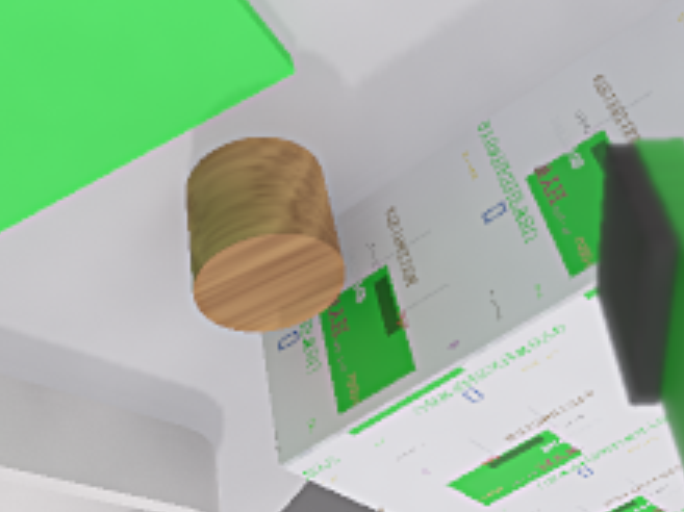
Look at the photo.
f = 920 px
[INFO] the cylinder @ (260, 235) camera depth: 21.5 cm.
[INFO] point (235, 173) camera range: 22.9 cm.
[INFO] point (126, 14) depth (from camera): 19.5 cm.
